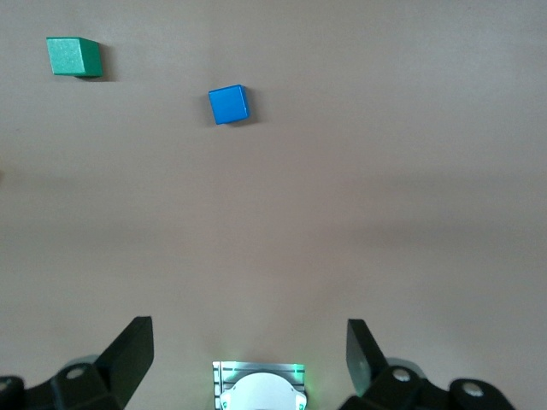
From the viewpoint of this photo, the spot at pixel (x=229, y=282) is 25 in away.
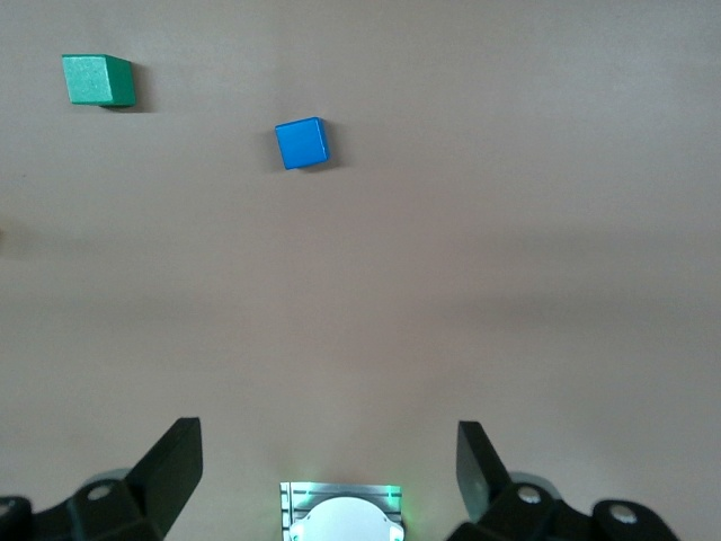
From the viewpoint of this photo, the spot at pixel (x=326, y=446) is 26 in away.
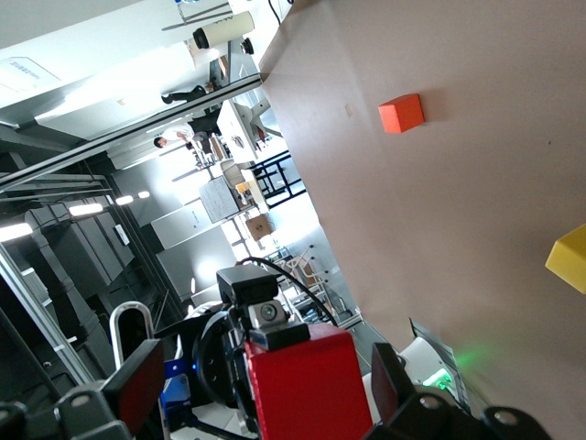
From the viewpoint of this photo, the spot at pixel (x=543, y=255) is 19 in away.
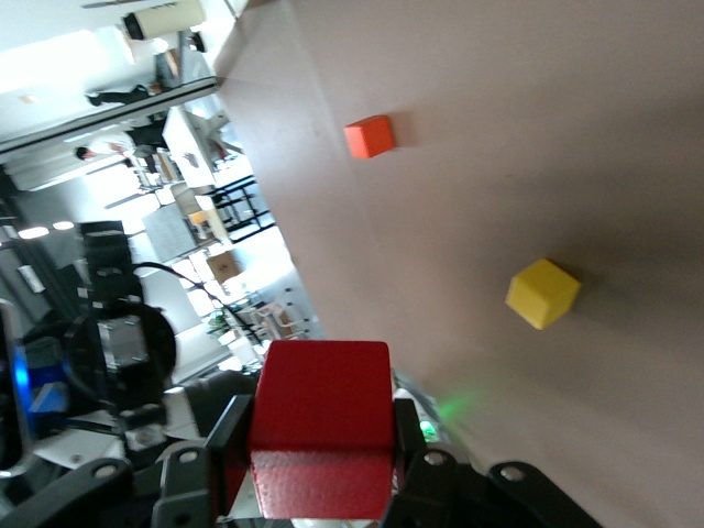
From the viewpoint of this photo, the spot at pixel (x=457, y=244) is 25 in away.
